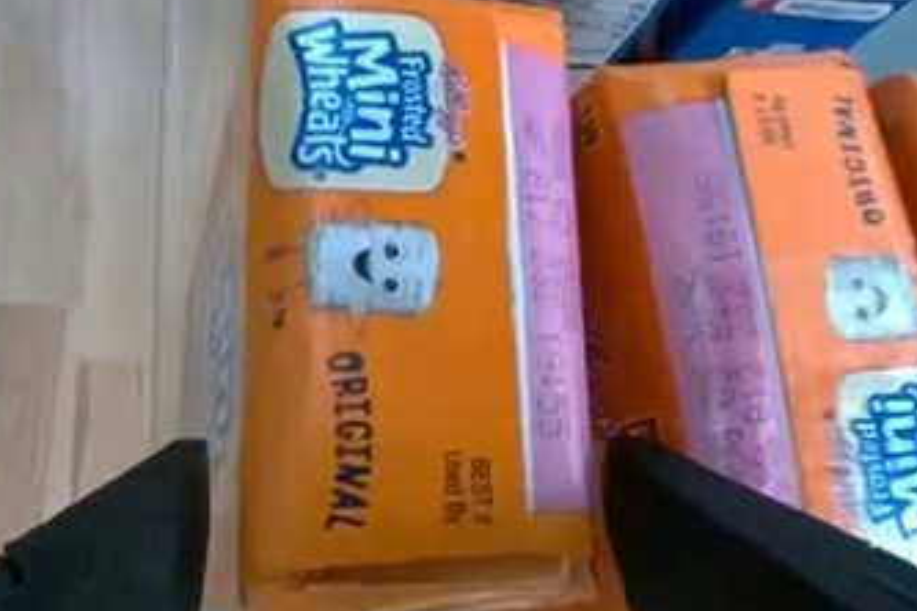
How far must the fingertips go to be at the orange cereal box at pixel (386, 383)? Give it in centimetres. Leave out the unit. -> 2.0
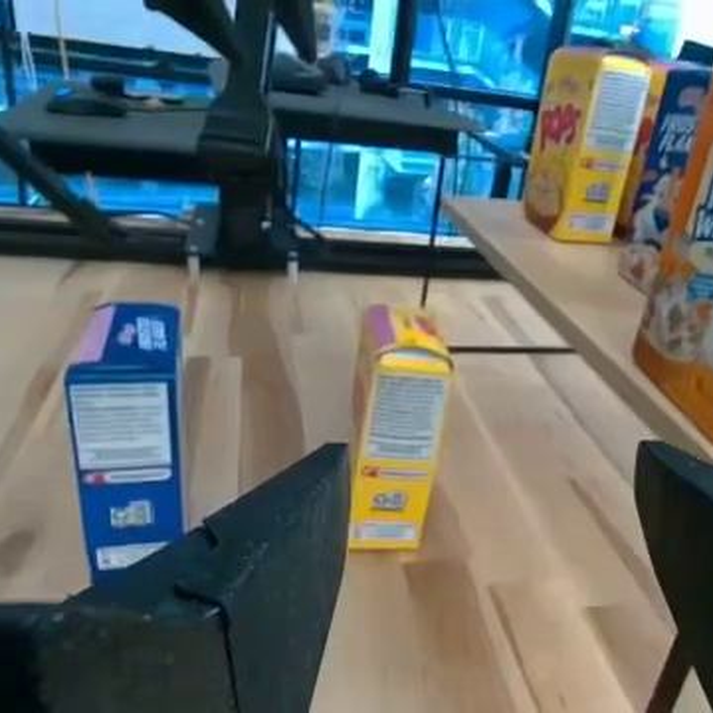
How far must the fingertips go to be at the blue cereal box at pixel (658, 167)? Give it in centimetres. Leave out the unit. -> 30.8
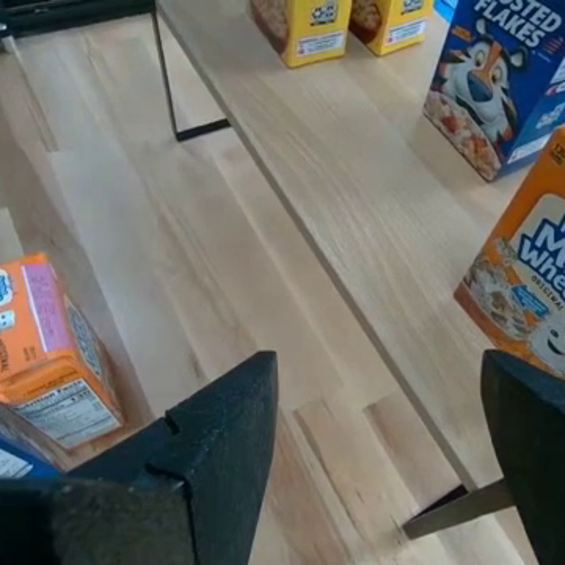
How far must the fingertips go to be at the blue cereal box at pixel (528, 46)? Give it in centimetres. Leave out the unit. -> 21.1
